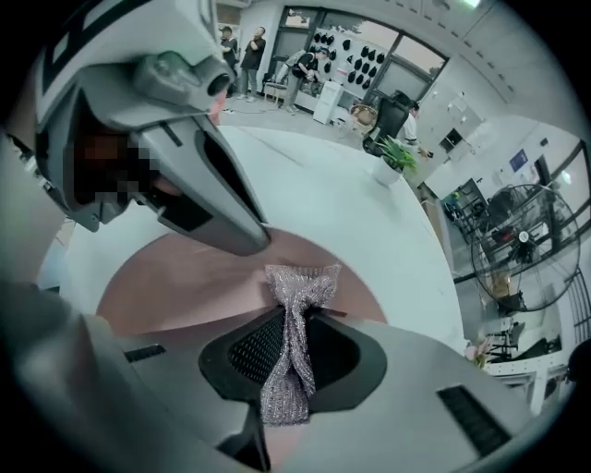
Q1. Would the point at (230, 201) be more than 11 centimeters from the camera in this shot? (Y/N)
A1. N

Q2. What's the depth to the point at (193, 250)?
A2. About 9.7 centimeters

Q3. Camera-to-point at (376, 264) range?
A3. About 16.8 centimeters

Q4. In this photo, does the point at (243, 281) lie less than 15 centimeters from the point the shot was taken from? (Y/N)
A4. Y

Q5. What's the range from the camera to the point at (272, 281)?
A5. About 11.6 centimeters

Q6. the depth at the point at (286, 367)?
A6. About 7.8 centimeters

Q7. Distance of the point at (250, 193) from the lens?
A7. About 9.8 centimeters

